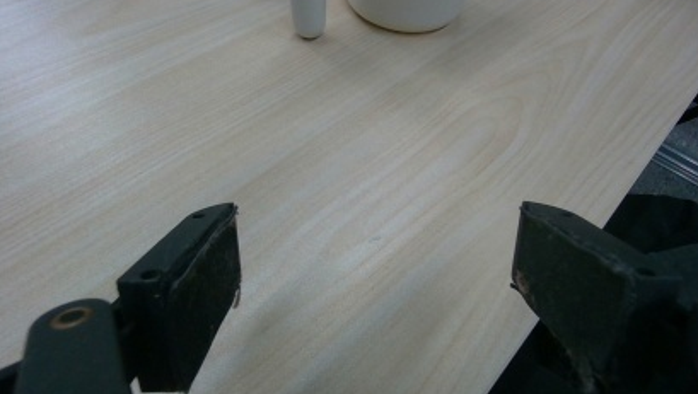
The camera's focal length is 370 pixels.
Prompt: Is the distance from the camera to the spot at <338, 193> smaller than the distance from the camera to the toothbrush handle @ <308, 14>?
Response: Yep.

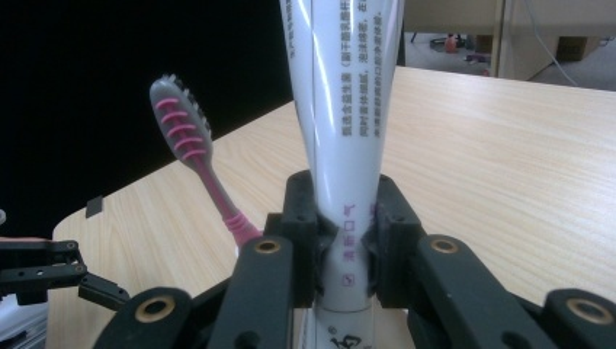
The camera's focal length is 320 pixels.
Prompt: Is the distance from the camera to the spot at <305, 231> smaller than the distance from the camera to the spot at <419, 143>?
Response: Yep.

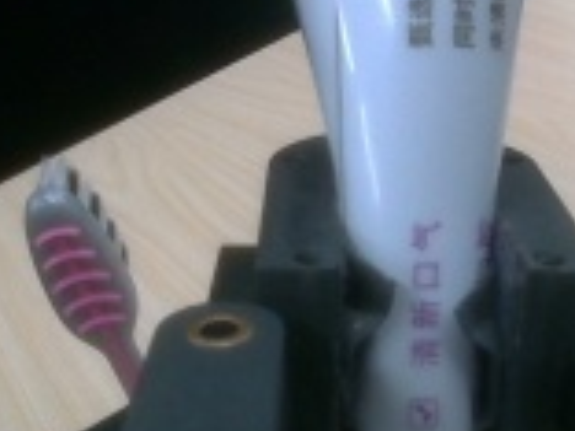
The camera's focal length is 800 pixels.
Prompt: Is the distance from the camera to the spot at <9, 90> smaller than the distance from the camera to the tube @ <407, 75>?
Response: Nope.

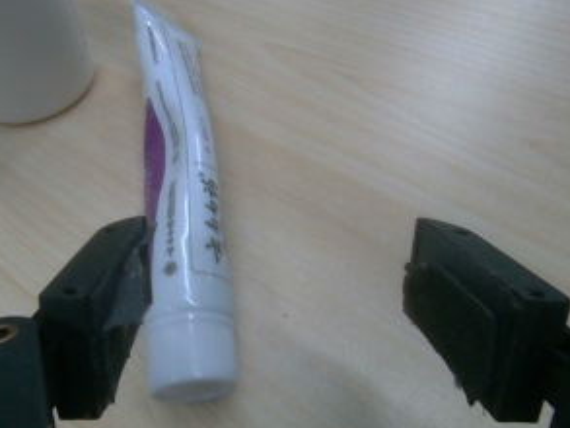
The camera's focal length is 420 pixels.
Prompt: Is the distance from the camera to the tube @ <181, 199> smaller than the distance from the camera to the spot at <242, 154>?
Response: Yep.

